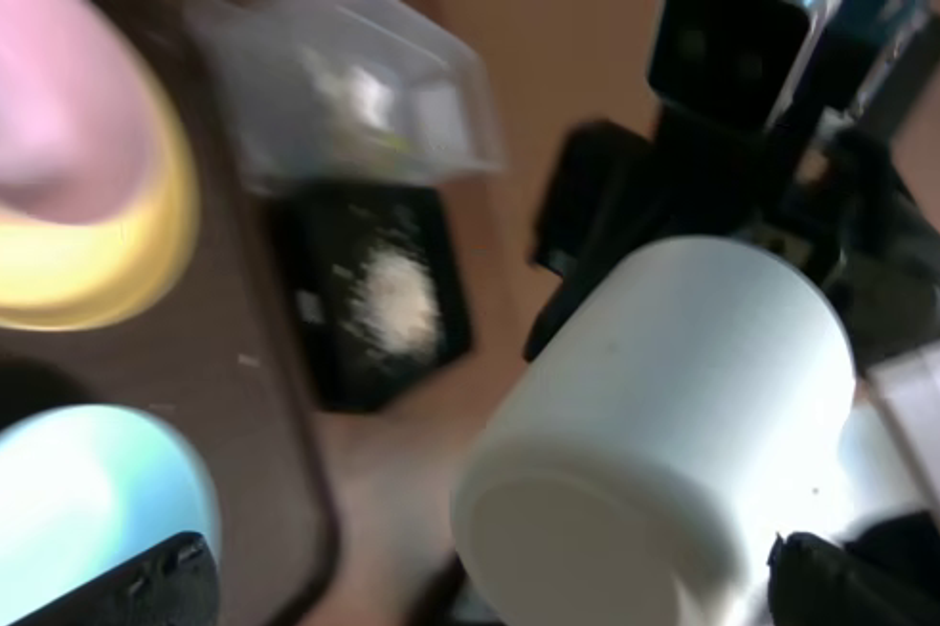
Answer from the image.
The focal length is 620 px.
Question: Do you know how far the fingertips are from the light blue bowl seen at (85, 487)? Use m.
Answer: 0.277 m

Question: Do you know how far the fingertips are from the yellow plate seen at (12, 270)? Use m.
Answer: 0.300 m

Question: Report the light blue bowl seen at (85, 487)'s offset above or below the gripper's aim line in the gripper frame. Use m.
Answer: down 0.117 m

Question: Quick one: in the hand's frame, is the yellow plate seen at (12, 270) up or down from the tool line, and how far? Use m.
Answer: down 0.022 m

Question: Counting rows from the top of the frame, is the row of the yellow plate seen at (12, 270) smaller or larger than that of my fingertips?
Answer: smaller

